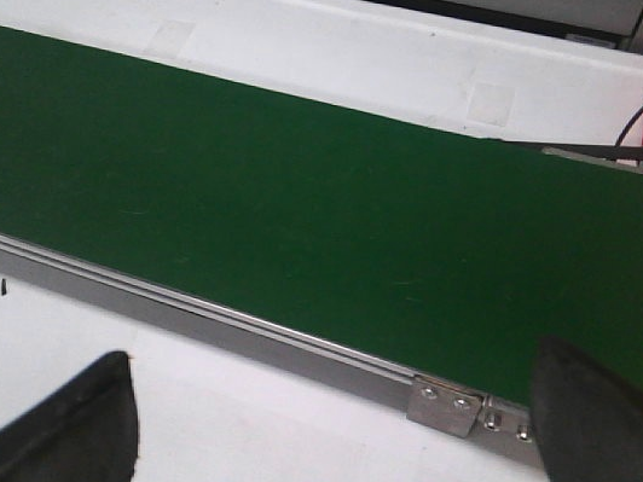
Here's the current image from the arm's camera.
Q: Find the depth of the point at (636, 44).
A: 47.5cm
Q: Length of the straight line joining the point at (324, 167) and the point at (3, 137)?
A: 20.3cm
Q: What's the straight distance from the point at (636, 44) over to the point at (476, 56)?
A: 12.7cm
